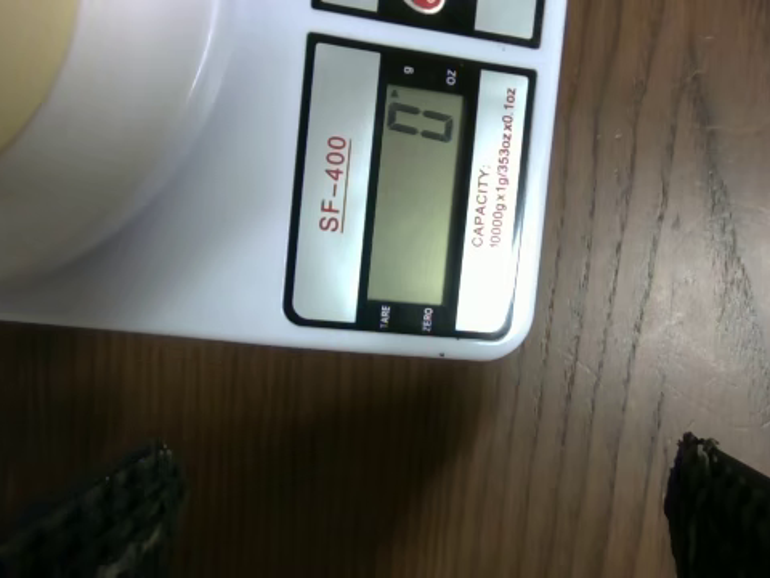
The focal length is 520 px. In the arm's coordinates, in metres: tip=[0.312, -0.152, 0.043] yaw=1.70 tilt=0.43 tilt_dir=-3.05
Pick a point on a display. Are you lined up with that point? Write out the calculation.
Display: pixel (421, 134)
Spot straight below the gripper: (424, 404)
Error right in the picture ≈ -0.001 m
Error up in the picture ≈ 0.071 m
Picture right, in the arm's axes = (cos(yaw), sin(yaw)) = (cos(1.70), sin(1.70)) = (-0.129, 0.992)
Picture up, in the arm's axes = (-sin(yaw), cos(yaw)) = (-0.992, -0.129)
Move = error right * picture right + error up * picture up = -0.001 * (-0.129, 0.992) + 0.071 * (-0.992, -0.129) = (-0.070, -0.010) m
Target = tip + move = (0.312, -0.152) + (-0.070, -0.010) = (0.242, -0.162) m
Distance to move = sqrt((-0.070)^2 + (-0.010)^2) = 0.071 m
Lined up (within 0.02 m)? 0.071 >= 0.02, so no
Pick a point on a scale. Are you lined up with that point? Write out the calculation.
Scale: pixel (332, 207)
Spot straight below the gripper: (424, 404)
Error right in the picture ≈ -0.022 m
Error up in the picture ≈ 0.052 m
Picture right, in the arm's axes = (cos(yaw), sin(yaw)) = (cos(1.70), sin(1.70)) = (-0.129, 0.992)
Picture up, in the arm's axes = (-sin(yaw), cos(yaw)) = (-0.992, -0.129)
Move = error right * picture right + error up * picture up = -0.022 * (-0.129, 0.992) + 0.052 * (-0.992, -0.129) = (-0.049, -0.029) m
Target = tip + move = (0.312, -0.152) + (-0.049, -0.029) = (0.263, -0.181) m
Distance to move = sqrt((-0.049)^2 + (-0.029)^2) = 0.057 m
Lined up (within 0.02 m)? 0.057 >= 0.02, so no
